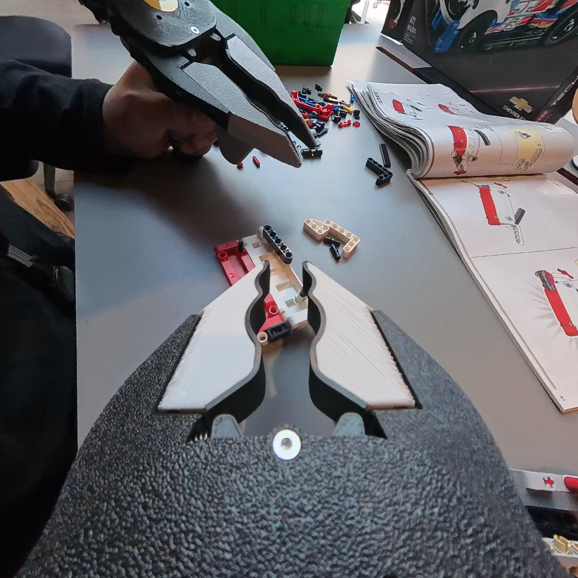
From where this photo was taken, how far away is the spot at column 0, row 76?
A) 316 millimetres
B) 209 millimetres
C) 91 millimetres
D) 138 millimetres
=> B)
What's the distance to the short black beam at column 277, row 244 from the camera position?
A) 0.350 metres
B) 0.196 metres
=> B)
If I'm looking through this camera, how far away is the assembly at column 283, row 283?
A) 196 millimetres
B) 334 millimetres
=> A)
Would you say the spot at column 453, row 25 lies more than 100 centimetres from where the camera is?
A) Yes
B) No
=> B)
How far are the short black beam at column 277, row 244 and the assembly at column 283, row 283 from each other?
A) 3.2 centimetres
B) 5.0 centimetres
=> A)
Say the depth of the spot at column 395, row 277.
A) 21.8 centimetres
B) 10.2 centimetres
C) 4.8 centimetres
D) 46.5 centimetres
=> A)
